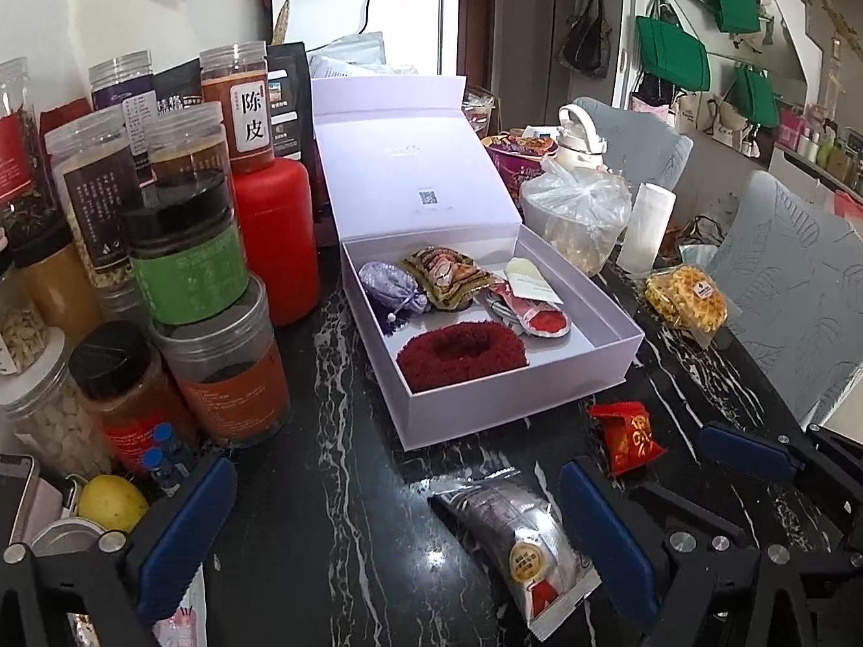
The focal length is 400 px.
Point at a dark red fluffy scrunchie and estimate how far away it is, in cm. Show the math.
Location: (462, 352)
Edges: (399, 367), (519, 338)
Apparent size = √((519 − 399)² + (367 − 338)²) = 123 px
Actual size ≈ 9.7 cm
Depth = focal length × actual size / apparent size = 400 × 9.7 / 123 = 31.5 cm
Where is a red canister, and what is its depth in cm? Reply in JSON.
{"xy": [274, 196], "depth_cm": 31.0}
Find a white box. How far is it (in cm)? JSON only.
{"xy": [397, 138], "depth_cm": 47.5}
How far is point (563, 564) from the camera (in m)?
0.18
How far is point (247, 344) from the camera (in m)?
0.24
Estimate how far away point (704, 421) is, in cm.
29.4
